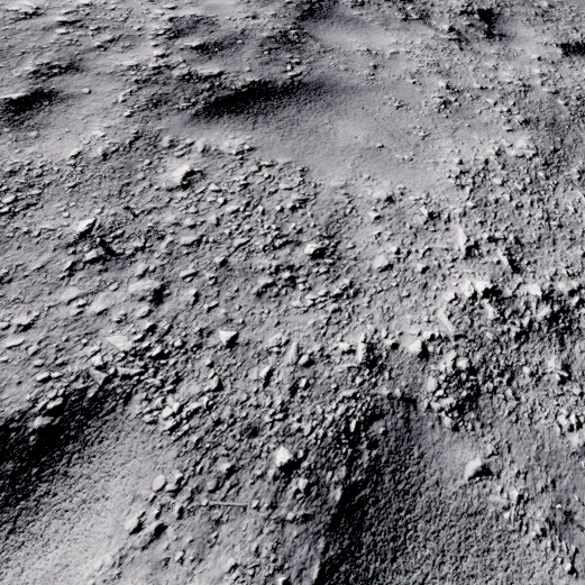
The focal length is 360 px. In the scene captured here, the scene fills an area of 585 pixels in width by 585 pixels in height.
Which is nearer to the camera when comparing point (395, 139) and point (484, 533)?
point (484, 533)

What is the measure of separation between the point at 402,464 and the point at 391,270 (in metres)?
0.88

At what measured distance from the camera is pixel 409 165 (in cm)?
228

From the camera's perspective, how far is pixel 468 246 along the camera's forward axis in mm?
1958

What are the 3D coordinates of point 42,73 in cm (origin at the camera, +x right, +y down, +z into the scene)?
(-162, -142, 230)

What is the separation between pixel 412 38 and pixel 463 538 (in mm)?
3968

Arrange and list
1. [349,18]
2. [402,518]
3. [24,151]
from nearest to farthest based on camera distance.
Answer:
[402,518] → [24,151] → [349,18]

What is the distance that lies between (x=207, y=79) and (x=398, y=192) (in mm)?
1600

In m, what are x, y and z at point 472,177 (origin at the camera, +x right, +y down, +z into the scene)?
(1.19, -0.76, 2.29)

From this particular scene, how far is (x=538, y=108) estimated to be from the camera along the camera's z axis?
9.55 feet

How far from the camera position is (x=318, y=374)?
4.84 ft

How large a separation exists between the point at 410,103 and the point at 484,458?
248 cm

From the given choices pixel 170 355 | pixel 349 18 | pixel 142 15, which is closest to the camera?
pixel 170 355

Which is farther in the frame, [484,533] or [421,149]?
[421,149]

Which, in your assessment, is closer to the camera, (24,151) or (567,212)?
(24,151)

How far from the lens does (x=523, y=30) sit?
12.8 feet

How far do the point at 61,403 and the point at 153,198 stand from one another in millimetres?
1042

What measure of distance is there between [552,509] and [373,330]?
2.91ft

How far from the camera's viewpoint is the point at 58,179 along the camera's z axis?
1855 mm

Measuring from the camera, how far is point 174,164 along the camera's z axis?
2.01 m

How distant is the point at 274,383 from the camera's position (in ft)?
4.72

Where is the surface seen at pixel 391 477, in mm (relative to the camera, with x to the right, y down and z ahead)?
(353, 655, 1305)

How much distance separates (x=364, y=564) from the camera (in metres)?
1.17
